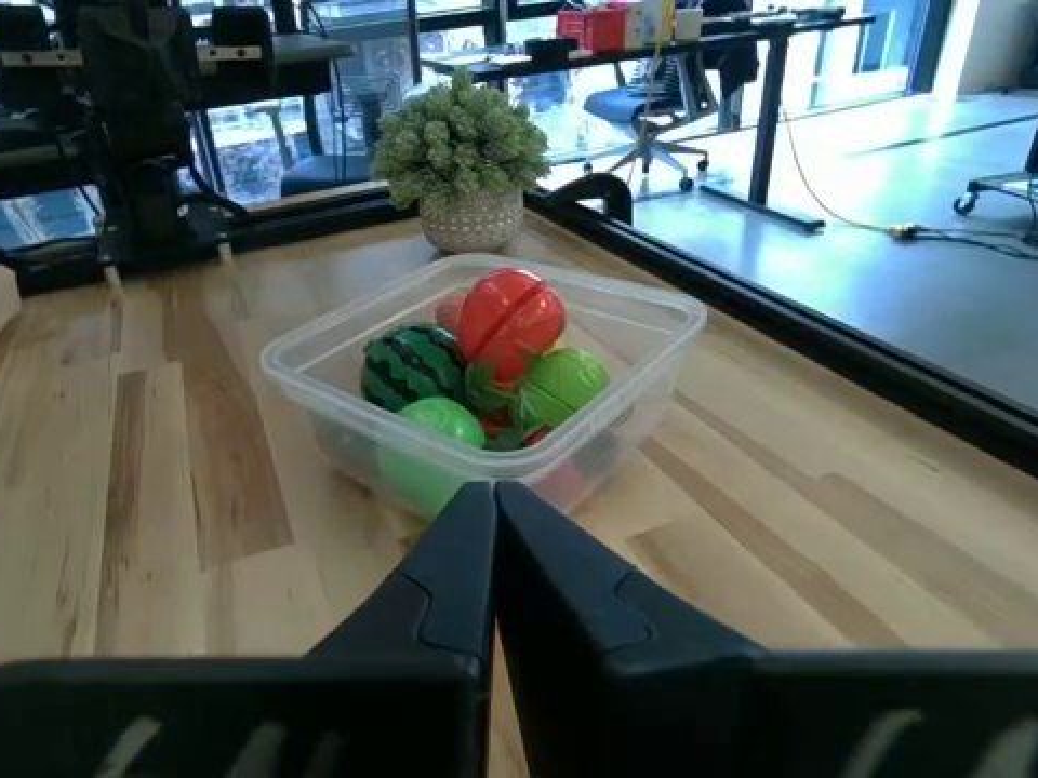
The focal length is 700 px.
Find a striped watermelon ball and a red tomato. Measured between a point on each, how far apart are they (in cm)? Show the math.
Striped watermelon ball: pixel (411, 366), depth ≈ 35.1 cm
Red tomato: pixel (513, 305), depth ≈ 33.8 cm
Offset across the image ≈ 5.7 cm
Depth offset = 35.1 - 33.8 = 1.3 cm
Distance = √(offset across the image² + depth offset²) = √(5.7² + 1.3²) = 5.8 cm
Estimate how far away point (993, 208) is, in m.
3.179
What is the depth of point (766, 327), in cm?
46.3
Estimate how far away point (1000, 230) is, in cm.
298.4
